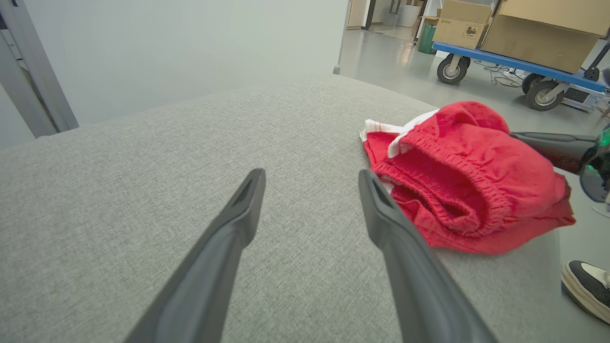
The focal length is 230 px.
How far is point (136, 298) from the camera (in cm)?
12.0
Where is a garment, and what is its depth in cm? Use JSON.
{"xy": [467, 180], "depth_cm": 18.7}
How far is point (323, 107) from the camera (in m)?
0.354
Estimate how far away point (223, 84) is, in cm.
68.4
